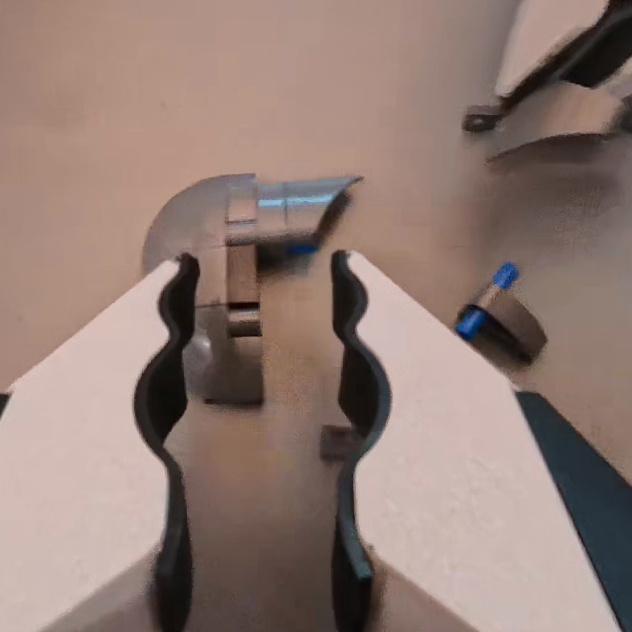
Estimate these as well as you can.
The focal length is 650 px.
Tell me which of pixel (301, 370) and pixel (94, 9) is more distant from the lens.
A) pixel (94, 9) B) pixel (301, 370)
A) pixel (94, 9)
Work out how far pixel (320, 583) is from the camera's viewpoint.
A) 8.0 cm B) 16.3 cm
B) 16.3 cm
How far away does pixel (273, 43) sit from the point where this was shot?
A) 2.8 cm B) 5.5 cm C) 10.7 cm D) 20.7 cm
D) 20.7 cm
